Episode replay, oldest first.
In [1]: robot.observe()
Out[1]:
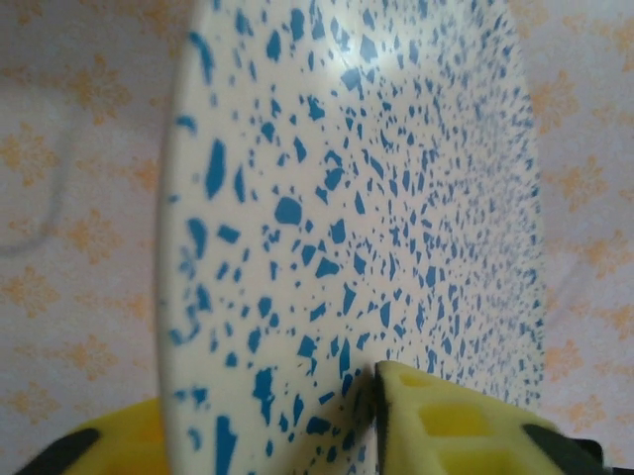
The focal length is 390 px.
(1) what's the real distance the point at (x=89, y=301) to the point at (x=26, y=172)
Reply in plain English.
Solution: It's about 0.142 m.
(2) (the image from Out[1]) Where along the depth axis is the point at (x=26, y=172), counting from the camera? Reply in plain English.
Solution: Its depth is about 0.368 m.
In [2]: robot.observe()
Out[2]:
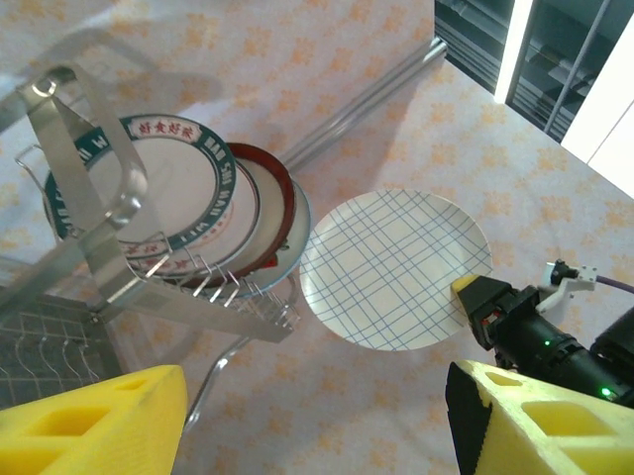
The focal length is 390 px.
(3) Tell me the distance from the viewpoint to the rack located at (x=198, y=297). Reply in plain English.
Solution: Its depth is about 0.356 m.
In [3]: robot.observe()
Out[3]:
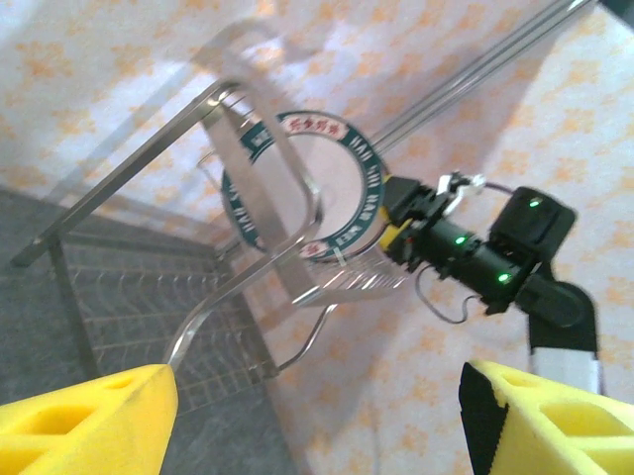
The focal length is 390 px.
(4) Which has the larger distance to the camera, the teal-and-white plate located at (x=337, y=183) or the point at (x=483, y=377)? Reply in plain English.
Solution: I think the teal-and-white plate located at (x=337, y=183).
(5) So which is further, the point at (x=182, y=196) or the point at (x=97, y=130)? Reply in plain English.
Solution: The point at (x=182, y=196) is the more distant one.
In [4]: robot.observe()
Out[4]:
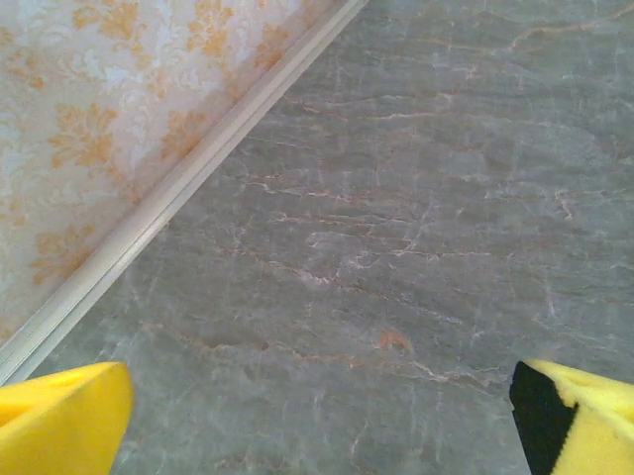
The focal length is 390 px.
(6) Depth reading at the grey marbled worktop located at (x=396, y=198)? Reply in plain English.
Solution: Maybe 0.256 m.
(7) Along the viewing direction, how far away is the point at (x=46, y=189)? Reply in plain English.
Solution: About 0.267 m.
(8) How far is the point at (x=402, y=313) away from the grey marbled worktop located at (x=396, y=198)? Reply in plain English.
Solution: I get 0.079 m.
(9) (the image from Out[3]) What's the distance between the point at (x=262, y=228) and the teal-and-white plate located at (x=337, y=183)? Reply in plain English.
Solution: Approximately 0.114 m.
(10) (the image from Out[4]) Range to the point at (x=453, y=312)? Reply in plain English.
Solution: Looks like 0.214 m.
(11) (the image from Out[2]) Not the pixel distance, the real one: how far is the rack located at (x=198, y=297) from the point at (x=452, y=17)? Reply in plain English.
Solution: I get 3.194 m.
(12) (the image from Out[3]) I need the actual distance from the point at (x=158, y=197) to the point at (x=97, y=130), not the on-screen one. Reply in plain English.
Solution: That's roughly 0.193 m.
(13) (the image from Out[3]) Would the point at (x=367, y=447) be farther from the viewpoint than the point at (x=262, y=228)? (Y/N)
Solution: Y
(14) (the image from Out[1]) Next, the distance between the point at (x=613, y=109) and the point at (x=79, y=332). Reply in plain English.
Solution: About 0.608 m apart.
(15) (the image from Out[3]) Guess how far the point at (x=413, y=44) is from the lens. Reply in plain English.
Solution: 0.670 m from the camera.
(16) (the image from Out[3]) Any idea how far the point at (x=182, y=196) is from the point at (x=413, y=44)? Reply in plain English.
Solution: 0.506 m or so.
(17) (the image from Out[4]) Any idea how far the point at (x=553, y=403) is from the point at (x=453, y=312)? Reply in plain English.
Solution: Approximately 0.141 m.
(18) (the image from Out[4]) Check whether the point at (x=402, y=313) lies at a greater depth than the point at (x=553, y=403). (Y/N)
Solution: Y
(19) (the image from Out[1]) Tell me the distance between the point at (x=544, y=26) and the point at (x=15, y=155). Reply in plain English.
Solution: Straight line: 0.514 m.
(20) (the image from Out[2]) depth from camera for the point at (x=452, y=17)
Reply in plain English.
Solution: 2.829 m or so.
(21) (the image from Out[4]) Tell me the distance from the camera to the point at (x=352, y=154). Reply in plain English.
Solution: Approximately 0.281 m.
